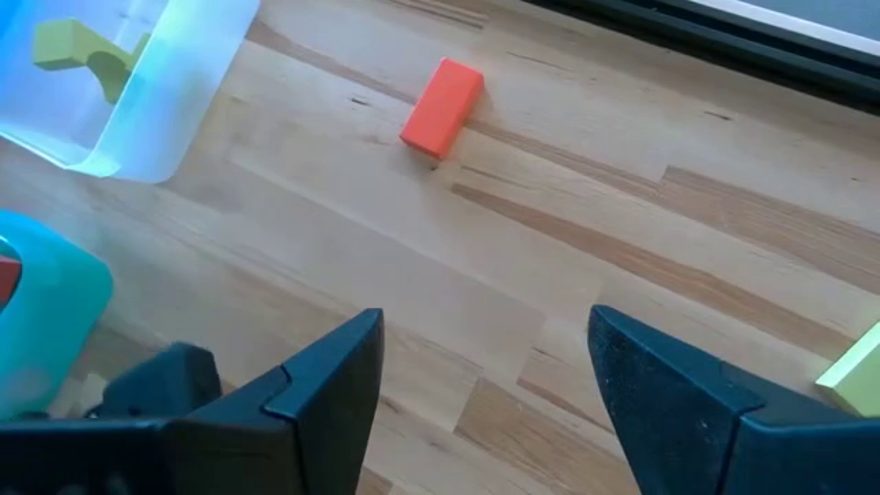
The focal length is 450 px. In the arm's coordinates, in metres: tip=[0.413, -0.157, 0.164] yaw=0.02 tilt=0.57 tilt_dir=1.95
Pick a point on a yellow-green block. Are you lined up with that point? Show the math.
Yellow-green block: pixel (847, 382)
Going straight down, the gripper lands at: (525, 325)
Gap right in the picture ≈ 0.165 m
Gap up in the picture ≈ -0.029 m
Picture right, in the arm's axes = (cos(yaw), sin(yaw)) = (cos(0.02), sin(0.02)) = (1.000, 0.020)
Picture up, in the arm's axes = (-sin(yaw), cos(yaw)) = (-0.020, 1.000)
Move = gap right × picture right + gap up × picture up = 0.165 × (1.000, 0.020) + (-0.029) × (-0.020, 1.000) = (0.166, -0.026) m
New position = tip + move = (0.413, -0.157) + (0.166, -0.026) = (0.579, -0.183) m
Length of the move = √(0.166² + (-0.026)²) = 0.168 m
Lined up (within 0.02 m)? 0.168 ≥ 0.02, so no
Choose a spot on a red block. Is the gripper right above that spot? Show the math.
Red block: pixel (454, 90)
Going straight down, the gripper lands at: (525, 325)
Gap right in the picture ≈ -0.041 m
Gap up in the picture ≈ 0.149 m
Picture right, in the arm's axes = (cos(yaw), sin(yaw)) = (cos(0.02), sin(0.02)) = (1.000, 0.020)
Picture up, in the arm's axes = (-sin(yaw), cos(yaw)) = (-0.020, 1.000)
Move = gap right × picture right + gap up × picture up = -0.041 × (1.000, 0.020) + 0.149 × (-0.020, 1.000) = (-0.044, 0.148) m
New position = tip + move = (0.413, -0.157) + (-0.044, 0.148) = (0.369, -0.009) m
Length of the move = √((-0.044)² + 0.148²) = 0.154 m
Lined up (within 0.02 m)? 0.154 ≥ 0.02, so no
